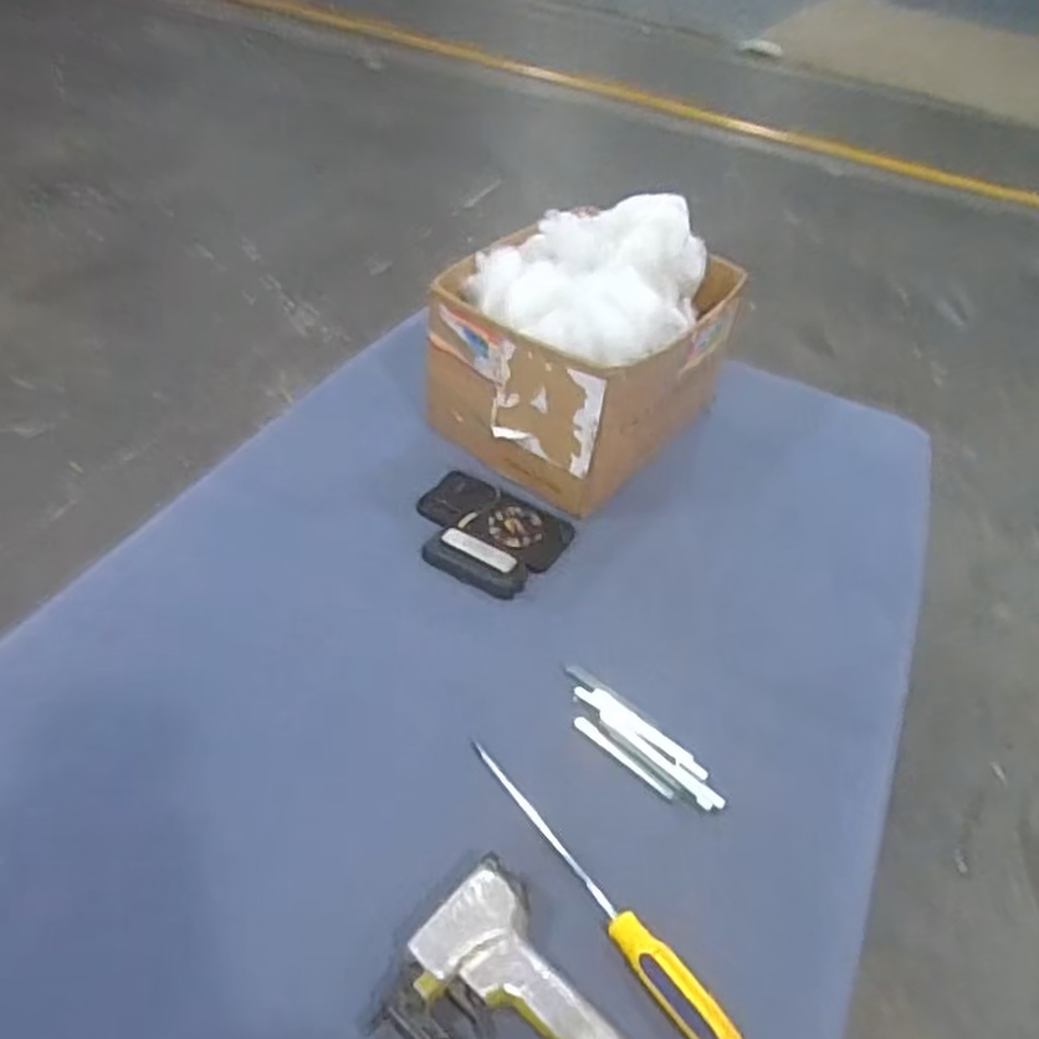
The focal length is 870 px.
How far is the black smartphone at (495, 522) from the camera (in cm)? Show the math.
Edges: (429, 489), (561, 555)
Real span parallel to the image plane ~ 16.0 cm
Span in pixels = sqrt((561 - 429)**2 + (555 - 489)**2) = 148 px
Distance = focal length * real span / span in pixels = 870 * 16.0 / 148 = 94.1 cm
